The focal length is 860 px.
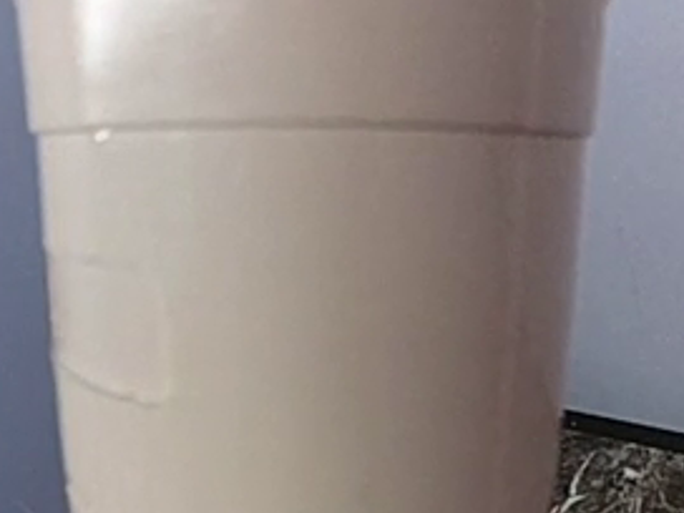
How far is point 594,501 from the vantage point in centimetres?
54.7

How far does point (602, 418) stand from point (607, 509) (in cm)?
9.6

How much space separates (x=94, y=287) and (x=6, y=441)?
2.165ft

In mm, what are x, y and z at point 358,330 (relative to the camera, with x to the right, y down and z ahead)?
(1, 4, 48)

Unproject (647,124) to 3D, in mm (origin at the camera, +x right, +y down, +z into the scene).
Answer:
(175, -79, 474)

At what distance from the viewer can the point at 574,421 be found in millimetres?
629

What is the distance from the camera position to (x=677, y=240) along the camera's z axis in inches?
19.75

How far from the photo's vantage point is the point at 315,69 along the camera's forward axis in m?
0.046

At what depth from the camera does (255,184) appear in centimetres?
4.7

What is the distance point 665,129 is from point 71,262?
466 millimetres

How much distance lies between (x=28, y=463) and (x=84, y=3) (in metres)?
0.678

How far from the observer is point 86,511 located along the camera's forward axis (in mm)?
57

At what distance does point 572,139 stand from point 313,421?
2.4 cm

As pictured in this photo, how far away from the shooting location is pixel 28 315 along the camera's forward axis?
65.9cm

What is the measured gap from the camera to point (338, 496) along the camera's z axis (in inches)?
1.94

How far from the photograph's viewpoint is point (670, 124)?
1.516 feet

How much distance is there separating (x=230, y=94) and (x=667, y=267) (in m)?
0.517

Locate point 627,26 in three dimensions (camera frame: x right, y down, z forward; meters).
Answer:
(0.156, -0.129, 0.449)
